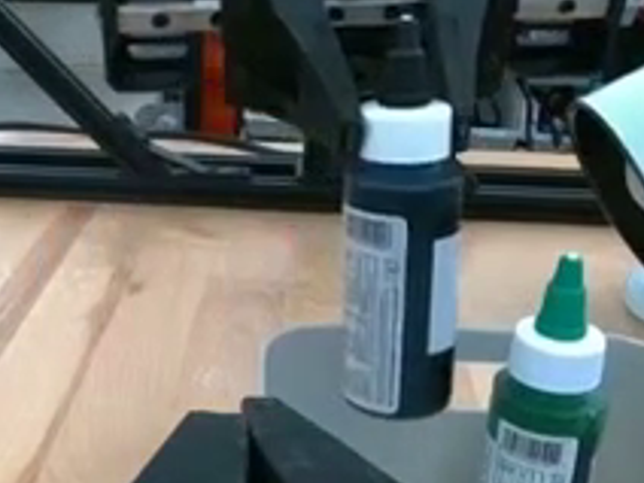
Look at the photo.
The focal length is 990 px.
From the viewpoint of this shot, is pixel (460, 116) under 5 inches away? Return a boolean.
false
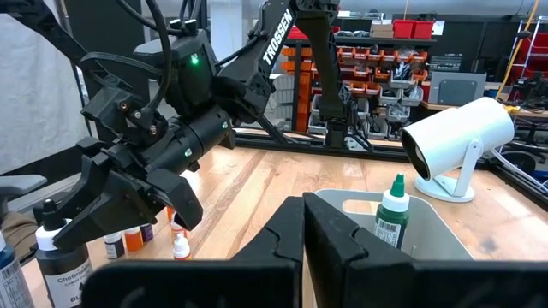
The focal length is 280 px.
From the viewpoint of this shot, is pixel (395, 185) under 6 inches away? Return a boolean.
false
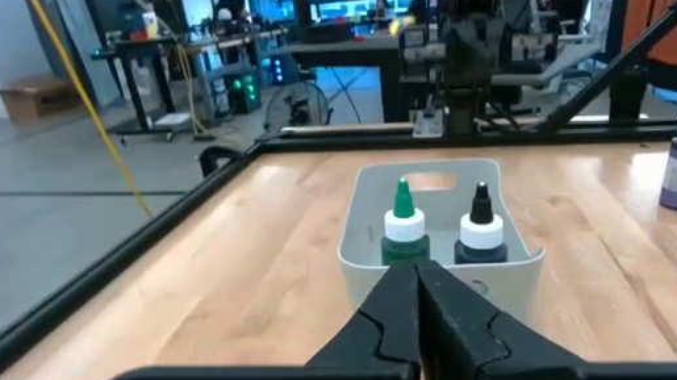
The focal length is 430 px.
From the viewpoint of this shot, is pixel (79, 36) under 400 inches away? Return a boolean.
true
